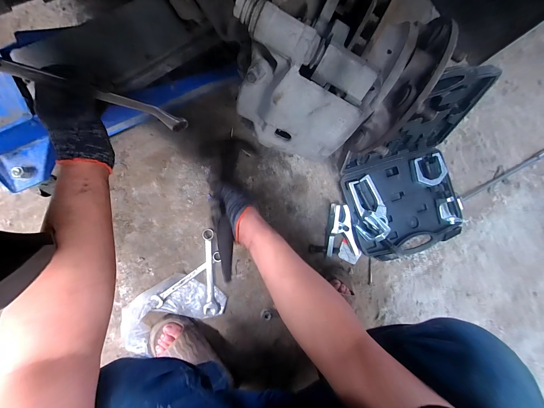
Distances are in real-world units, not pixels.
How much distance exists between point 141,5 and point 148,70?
0.12 meters

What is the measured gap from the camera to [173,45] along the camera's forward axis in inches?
20.37

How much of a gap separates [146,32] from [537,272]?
1218mm

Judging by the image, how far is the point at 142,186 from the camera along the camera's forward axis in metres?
0.63

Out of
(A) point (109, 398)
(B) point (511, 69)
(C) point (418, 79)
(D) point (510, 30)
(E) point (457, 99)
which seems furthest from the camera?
(B) point (511, 69)

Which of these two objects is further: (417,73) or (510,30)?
(510,30)

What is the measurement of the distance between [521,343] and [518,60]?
34.39 inches

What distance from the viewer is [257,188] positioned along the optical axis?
0.67 m

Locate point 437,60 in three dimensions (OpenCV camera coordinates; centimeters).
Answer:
(18.7, -16.3, 27.1)

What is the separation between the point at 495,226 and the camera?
0.73 meters

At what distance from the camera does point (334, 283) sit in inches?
25.02

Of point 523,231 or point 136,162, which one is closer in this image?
point 136,162

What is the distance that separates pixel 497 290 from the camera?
0.71m

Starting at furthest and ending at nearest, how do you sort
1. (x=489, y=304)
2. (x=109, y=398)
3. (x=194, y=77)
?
(x=489, y=304) → (x=194, y=77) → (x=109, y=398)

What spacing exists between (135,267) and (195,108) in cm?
45.5

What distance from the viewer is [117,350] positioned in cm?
61.3

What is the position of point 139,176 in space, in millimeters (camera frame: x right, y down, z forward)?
(-350, -73, 632)

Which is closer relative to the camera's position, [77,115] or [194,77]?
[77,115]

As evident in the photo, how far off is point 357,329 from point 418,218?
0.48 meters

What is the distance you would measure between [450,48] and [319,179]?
442 mm

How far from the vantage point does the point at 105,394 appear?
25.0cm

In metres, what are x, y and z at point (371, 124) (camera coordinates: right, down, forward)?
(0.134, -0.107, 0.322)

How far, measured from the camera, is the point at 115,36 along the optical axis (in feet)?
1.64
